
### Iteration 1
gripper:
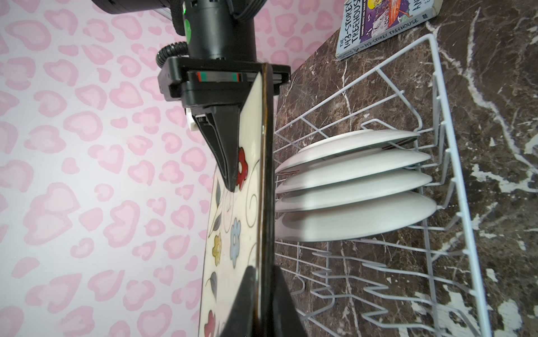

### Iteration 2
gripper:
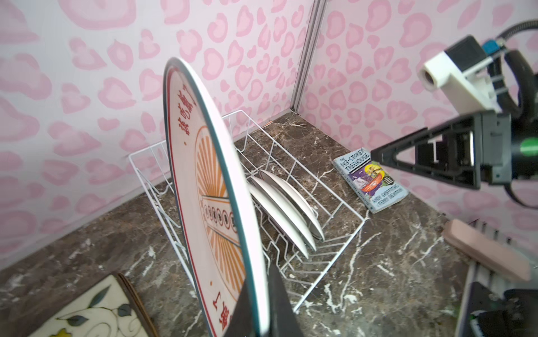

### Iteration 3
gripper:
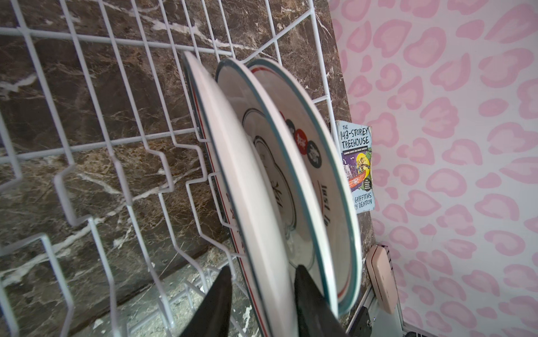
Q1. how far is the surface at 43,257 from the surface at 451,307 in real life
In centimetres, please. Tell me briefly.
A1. Just about 87.4 centimetres.

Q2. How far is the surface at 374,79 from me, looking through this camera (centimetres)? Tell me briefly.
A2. Close to 50.3 centimetres.

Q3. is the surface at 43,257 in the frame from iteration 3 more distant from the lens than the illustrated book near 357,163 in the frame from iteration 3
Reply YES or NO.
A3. NO

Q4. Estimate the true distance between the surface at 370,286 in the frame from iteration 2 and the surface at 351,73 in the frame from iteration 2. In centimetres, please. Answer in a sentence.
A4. I get 61.6 centimetres.

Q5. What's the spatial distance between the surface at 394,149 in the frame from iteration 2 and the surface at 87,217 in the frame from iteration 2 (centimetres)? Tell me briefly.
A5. Roughly 63.3 centimetres in a straight line.

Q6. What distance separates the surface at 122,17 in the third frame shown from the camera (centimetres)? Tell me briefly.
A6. About 18.9 centimetres.

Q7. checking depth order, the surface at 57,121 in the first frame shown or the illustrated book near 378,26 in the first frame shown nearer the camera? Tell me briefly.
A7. the illustrated book near 378,26 in the first frame shown

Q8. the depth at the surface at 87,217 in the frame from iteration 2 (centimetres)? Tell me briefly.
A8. Looks like 45.6 centimetres.

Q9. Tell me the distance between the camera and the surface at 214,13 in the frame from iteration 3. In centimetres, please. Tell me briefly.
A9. Estimated at 25.7 centimetres.

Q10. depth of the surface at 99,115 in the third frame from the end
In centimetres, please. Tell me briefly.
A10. 47.9 centimetres or so.

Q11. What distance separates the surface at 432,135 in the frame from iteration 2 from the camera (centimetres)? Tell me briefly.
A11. About 18.7 centimetres.

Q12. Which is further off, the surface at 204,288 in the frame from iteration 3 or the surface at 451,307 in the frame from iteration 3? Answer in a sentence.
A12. The surface at 451,307 in the frame from iteration 3 is more distant.

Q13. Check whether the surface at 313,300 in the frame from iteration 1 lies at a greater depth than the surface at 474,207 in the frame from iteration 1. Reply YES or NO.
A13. YES

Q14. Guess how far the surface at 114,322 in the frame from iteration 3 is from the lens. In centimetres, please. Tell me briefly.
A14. Around 16.9 centimetres.

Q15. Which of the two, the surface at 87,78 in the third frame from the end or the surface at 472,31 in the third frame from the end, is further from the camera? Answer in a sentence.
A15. The surface at 87,78 in the third frame from the end lies farther out.

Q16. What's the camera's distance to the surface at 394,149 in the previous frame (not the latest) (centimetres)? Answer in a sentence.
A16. Its depth is about 20.7 centimetres.

